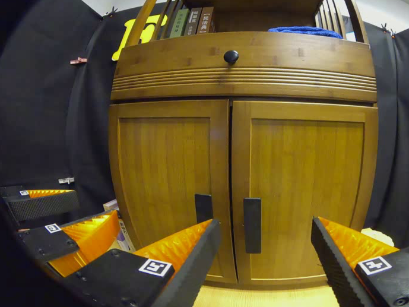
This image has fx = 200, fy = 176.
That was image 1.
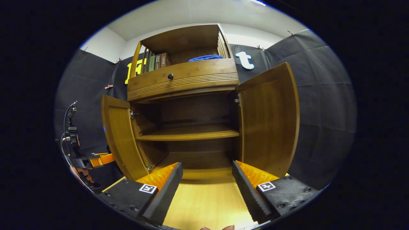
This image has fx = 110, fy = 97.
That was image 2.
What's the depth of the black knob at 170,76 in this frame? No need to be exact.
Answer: approx. 0.37 m
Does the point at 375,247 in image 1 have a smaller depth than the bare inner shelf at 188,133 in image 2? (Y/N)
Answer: Y
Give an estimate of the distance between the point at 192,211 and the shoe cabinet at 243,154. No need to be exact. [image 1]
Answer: approx. 0.16 m
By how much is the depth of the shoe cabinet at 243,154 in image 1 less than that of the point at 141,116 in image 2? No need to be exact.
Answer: 0.19 m
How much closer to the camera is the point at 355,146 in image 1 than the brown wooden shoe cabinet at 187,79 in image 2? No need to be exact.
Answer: 0.13 m
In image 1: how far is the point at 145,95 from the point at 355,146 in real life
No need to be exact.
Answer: approx. 0.42 m
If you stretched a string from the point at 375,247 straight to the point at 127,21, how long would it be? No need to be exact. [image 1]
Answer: approx. 1.56 m
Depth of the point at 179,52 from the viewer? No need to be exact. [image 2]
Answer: approx. 0.72 m
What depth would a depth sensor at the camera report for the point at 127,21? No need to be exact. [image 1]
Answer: approx. 0.96 m
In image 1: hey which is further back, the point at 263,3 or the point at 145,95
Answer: the point at 263,3
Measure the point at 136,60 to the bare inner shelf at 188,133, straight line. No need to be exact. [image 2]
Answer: approx. 0.58 m
